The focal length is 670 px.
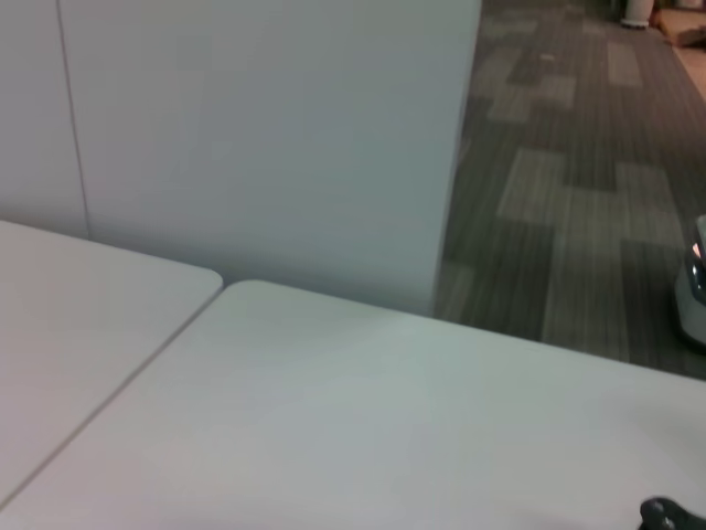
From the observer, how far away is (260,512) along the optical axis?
1.417 feet

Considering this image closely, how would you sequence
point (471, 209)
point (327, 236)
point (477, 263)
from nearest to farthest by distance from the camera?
1. point (327, 236)
2. point (477, 263)
3. point (471, 209)

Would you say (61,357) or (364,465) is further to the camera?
(61,357)

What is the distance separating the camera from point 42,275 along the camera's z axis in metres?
0.683

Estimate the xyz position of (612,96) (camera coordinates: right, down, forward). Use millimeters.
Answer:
(1605, -1034, 4081)

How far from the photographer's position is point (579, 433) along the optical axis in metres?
0.510

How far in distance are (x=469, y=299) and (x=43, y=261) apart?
1483mm

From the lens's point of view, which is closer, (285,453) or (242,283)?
(285,453)

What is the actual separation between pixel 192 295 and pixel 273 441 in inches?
8.62

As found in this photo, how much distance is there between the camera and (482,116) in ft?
12.001

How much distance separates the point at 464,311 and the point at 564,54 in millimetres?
3781

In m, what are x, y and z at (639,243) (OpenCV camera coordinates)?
(1.036, -0.088, 2.394)

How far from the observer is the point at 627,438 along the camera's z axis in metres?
0.507

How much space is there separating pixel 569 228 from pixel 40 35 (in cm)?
213.9

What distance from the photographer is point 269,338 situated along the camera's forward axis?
1.979ft

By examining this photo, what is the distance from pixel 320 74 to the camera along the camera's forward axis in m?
0.593

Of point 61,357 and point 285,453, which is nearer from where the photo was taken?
point 285,453

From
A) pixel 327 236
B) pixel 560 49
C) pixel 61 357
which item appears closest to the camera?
pixel 61 357

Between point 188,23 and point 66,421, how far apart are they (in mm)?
355

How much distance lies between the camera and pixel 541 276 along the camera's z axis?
2.158m

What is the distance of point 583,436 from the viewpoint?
0.507 m

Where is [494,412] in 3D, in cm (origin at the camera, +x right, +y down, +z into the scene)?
(11.6, 11.3, 52.8)

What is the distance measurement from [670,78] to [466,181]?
2521mm
